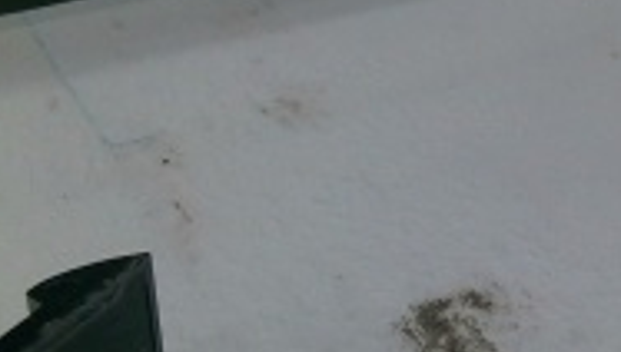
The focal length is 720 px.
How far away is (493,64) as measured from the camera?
0.208 m

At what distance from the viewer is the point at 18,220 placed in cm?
15.8

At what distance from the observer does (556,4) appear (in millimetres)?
233

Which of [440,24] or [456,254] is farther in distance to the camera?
[440,24]

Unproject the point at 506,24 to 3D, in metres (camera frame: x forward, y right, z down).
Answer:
(0.223, 0.061, -0.047)

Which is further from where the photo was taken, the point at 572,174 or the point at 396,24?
the point at 396,24

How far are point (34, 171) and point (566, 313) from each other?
119mm

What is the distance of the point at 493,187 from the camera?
0.173m

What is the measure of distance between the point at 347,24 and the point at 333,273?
0.090m

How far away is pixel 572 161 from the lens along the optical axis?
0.182 m

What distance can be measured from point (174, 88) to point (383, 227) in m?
0.066

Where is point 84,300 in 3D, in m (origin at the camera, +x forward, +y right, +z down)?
(0.080, -0.024, 0.013)

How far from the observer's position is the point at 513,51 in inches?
8.38

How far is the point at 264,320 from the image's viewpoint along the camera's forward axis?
14.4 centimetres

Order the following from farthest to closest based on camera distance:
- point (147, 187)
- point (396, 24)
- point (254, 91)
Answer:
1. point (396, 24)
2. point (254, 91)
3. point (147, 187)

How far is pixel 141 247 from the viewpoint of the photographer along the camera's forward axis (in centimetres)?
15.5

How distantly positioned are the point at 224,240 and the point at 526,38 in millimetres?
118

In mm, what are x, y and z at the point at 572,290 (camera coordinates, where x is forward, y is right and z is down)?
(153, 59, 25)

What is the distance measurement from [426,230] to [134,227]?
0.206 ft

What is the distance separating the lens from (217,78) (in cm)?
19.5

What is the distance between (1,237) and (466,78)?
4.82 inches

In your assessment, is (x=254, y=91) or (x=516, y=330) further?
(x=254, y=91)

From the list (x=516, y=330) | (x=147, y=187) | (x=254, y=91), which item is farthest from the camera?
(x=254, y=91)
